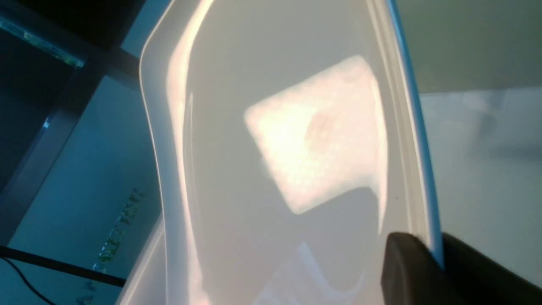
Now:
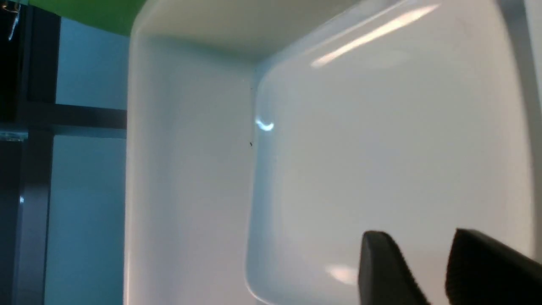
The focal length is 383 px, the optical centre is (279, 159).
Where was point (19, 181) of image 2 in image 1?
[54, 103]
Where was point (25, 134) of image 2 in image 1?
[82, 63]
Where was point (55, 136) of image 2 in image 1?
[105, 76]
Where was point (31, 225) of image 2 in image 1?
[46, 145]
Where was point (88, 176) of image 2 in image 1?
[117, 124]
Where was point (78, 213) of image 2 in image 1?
[92, 153]
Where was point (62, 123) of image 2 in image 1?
[119, 69]
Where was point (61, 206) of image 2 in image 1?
[80, 140]
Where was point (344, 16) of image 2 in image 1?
[444, 100]
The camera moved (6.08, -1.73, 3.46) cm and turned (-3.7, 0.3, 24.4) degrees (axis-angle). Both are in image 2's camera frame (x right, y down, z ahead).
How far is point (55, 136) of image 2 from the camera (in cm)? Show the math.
In image 1: (105, 76)
Lens distortion: small
Without the rotation = (105, 76) rotated by (3.7, -0.3, -24.4) degrees = (77, 132)
Parallax in x = 77 - 55 = 22 px
Pixels from centre = 77 - 279 = -202 px
Depth = (focal length × move right - pixels from centre × move ahead) / parallax = (383 × 6.08 - (-202) × 3.46) / 22 = (2328.64 - (-698.92)) / 22 = 3027.56 / 22 = 137.6 cm
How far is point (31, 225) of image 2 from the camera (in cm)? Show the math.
In image 1: (46, 145)
Lens distortion: small
Without the rotation = (46, 145) rotated by (3.7, -0.3, -24.4) degrees = (54, 219)
Parallax in x = 54 - 31 = 23 px
Pixels from centre = 54 - 279 = -225 px
Depth = (focal length × move right - pixels from centre × move ahead) / parallax = (383 × 6.08 - (-225) × 3.46) / 23 = (2328.64 - (-778.5)) / 23 = 3107.14 / 23 = 135.1 cm
